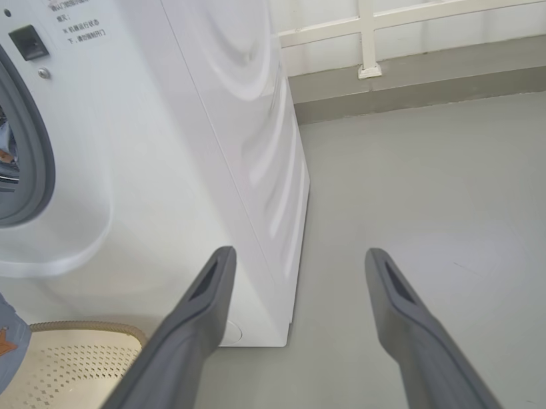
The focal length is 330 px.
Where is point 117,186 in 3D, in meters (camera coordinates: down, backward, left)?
(-0.016, -0.295, 0.137)

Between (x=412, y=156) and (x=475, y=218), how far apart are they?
0.221 m

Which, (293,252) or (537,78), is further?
(537,78)

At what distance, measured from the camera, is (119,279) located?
1.304ft

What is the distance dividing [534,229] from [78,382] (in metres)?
0.782

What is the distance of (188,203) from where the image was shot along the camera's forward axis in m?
0.292

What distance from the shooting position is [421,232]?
56.5 cm

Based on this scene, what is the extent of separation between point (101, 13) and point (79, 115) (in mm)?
96

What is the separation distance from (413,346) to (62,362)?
603 millimetres

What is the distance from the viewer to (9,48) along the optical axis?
0.243m

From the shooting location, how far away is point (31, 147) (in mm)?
303

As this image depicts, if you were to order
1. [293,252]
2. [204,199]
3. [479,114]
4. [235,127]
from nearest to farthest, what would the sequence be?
[204,199] < [235,127] < [293,252] < [479,114]

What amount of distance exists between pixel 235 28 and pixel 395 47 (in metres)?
0.825

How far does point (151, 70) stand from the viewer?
0.221 m

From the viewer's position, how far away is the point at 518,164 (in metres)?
0.619

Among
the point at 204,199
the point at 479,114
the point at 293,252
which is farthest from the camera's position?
the point at 479,114

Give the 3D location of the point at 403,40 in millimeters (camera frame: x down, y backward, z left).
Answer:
(-512, -981, -407)

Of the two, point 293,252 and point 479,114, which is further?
point 479,114

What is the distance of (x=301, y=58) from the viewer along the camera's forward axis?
99.8cm

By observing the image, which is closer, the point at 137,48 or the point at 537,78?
the point at 137,48

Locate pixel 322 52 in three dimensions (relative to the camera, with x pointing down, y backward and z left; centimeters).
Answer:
(-46.3, -97.7, -15.3)

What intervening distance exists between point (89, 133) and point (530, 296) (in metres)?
0.568

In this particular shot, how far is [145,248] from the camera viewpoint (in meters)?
0.347
